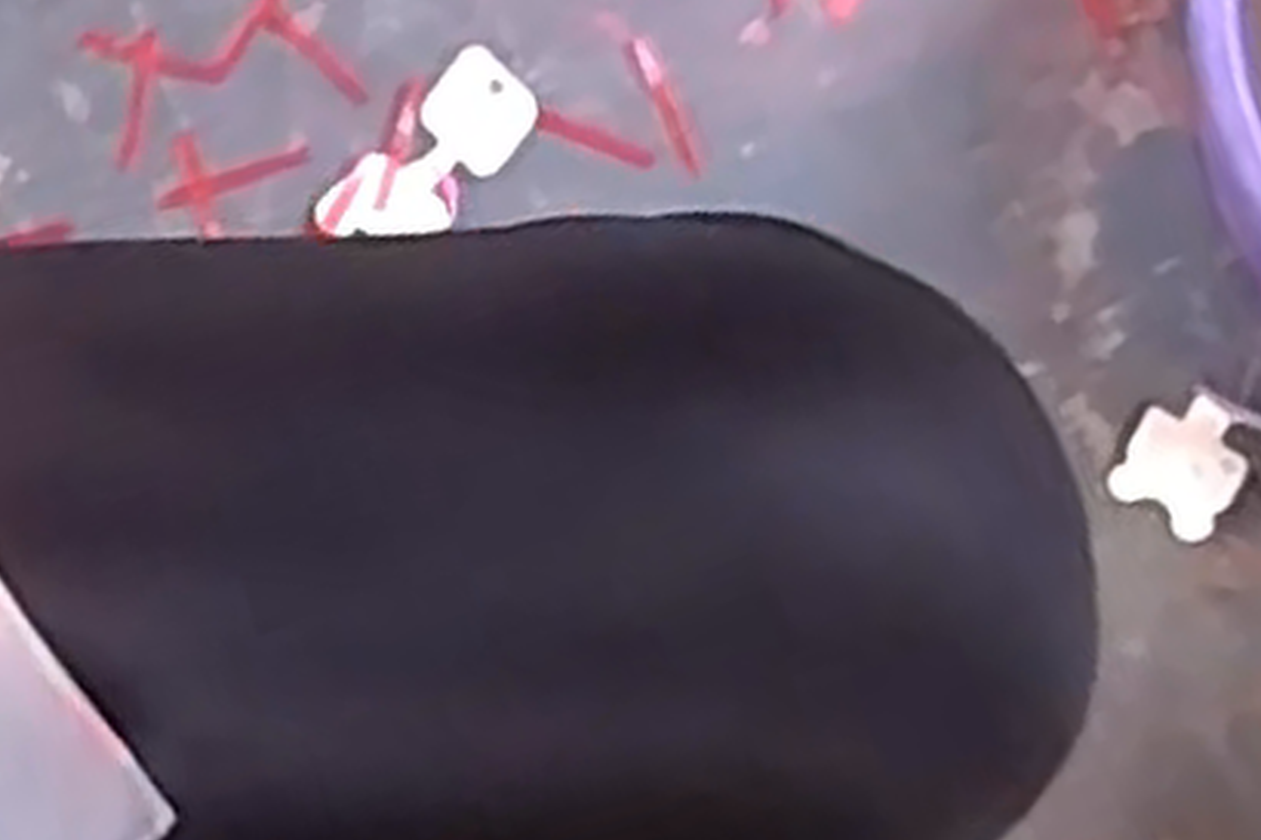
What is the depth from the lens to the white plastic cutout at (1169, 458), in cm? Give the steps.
Edges: (1240, 414), (1168, 529)
True span across the view ≈ 5.0 cm
Span in the image = √((1240 - 1168)² + (529 - 414)²) = 136 px
Focal length ≈ 2080 px
Depth = focal length × true span / span in the image = 2080 × 5.0 / 136 = 76.5 cm
